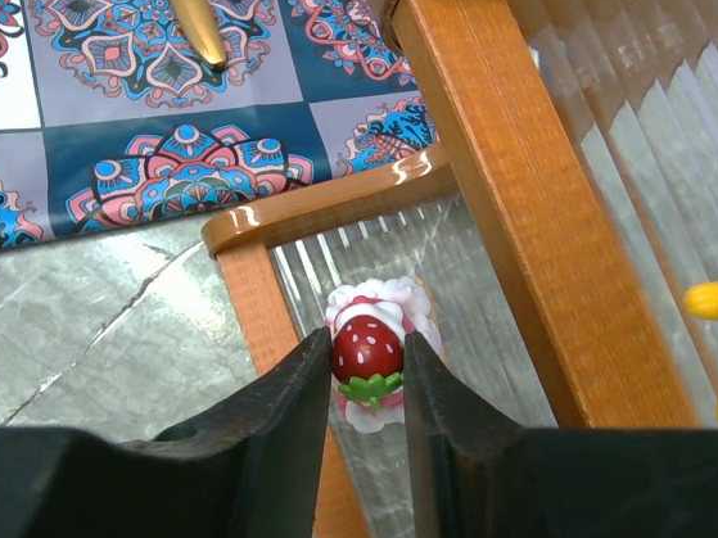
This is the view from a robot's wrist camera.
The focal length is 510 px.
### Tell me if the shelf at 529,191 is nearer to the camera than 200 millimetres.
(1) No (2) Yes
(2) Yes

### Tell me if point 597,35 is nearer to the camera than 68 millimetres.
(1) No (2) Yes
(1) No

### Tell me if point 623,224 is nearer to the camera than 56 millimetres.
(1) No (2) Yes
(1) No

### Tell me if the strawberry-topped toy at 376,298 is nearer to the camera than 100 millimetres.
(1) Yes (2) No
(2) No

